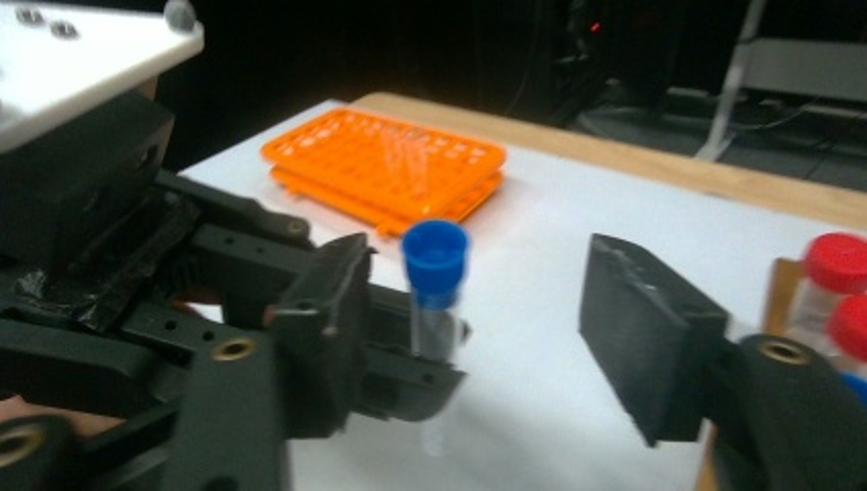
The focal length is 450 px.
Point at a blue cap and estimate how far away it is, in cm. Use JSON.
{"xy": [434, 244], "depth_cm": 10.6}
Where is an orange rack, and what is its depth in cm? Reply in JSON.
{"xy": [401, 172], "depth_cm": 36.3}
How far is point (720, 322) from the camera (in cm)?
6.8
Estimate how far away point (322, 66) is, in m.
1.43
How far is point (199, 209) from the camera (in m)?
0.15
